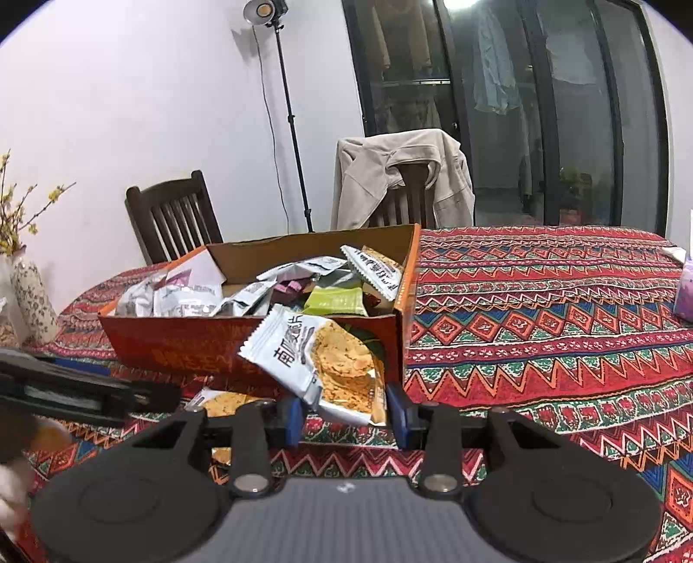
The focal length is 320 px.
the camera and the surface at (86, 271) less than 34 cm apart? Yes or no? No
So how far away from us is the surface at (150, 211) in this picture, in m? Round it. Roughly 0.84 m
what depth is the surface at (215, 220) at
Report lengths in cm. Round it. Roughly 115 cm
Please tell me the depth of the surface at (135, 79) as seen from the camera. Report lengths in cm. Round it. Roughly 69 cm
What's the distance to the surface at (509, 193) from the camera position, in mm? Roughly 1918 mm
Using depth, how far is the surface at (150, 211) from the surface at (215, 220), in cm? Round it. Roughly 33 cm
